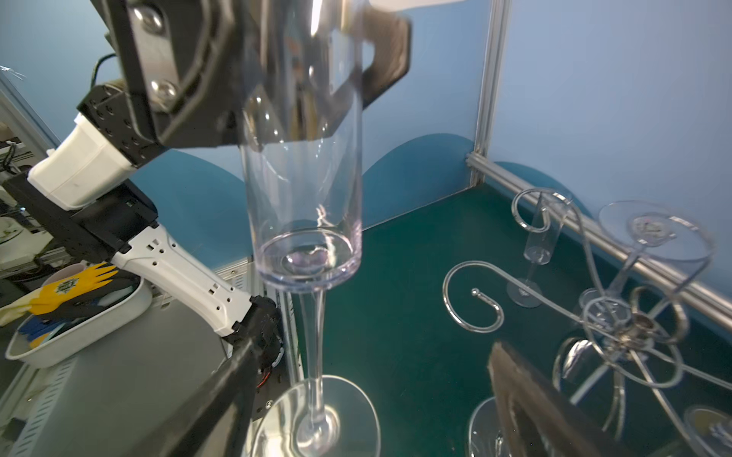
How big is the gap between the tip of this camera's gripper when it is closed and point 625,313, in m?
0.205

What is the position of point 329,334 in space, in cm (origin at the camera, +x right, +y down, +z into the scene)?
(-8.3, 25.6, 55.7)

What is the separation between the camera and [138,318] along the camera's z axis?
652 millimetres

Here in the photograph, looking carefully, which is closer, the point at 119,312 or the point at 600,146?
the point at 600,146

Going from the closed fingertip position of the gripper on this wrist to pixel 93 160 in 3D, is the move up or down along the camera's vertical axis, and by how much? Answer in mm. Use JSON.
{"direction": "up", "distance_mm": 98}

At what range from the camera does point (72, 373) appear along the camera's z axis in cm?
56.3

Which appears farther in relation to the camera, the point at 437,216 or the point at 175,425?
the point at 437,216

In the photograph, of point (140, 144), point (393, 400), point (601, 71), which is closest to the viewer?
point (140, 144)

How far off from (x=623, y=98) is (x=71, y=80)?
102.8 cm

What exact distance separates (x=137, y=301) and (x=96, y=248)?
40.8cm

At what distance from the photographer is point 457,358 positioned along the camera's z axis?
1.598 feet

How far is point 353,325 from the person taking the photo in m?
0.566

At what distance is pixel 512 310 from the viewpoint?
544mm

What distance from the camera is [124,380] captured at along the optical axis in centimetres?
53.6

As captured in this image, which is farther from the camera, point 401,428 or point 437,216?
point 437,216

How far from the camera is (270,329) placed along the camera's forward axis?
453 mm

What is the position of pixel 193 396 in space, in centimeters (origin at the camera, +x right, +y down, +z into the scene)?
(-4.9, 4.9, 7.2)

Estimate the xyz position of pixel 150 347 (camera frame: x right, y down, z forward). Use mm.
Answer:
(-495, 298, 585)

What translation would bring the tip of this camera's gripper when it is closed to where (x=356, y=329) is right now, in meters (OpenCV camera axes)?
(-0.023, 0.196, 0.464)

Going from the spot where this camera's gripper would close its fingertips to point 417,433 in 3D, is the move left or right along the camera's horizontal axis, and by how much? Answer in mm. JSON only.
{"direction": "right", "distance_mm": 80}

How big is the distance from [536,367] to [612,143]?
17.68 inches

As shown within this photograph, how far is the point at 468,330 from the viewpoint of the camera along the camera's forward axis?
52.3 centimetres

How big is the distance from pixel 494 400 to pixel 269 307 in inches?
15.85

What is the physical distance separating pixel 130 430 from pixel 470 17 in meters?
1.107

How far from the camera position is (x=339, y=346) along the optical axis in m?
0.534

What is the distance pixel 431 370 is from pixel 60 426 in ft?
2.310

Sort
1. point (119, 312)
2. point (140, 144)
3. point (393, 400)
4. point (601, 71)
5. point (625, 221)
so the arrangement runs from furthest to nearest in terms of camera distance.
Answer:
point (119, 312)
point (601, 71)
point (393, 400)
point (140, 144)
point (625, 221)
